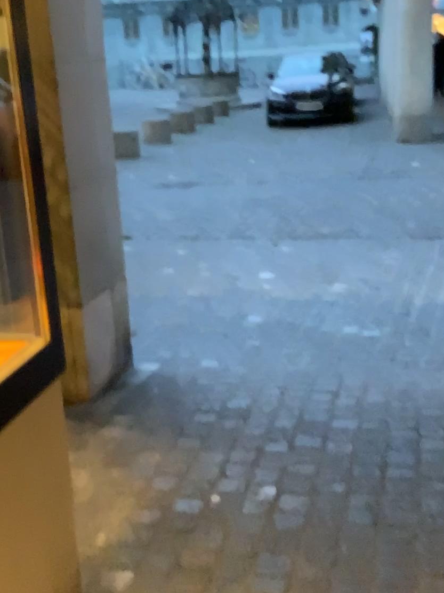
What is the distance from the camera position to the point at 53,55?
2925 millimetres

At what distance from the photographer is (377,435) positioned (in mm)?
2960

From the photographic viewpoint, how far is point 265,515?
2.46 metres

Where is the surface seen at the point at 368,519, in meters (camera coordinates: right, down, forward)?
(0.41, 0.63, 2.41)

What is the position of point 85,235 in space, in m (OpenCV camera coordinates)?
(-0.58, -0.26, 3.63)

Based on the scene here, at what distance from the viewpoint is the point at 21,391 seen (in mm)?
1861

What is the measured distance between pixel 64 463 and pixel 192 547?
19.1 inches

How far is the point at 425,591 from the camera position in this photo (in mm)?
2082

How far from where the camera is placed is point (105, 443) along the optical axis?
9.82ft

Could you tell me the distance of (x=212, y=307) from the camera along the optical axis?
4590 millimetres

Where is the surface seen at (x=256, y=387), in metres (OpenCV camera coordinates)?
(0.14, 0.36, 3.44)

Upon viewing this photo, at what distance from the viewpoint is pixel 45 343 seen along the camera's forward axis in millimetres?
1967

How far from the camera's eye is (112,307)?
357 centimetres
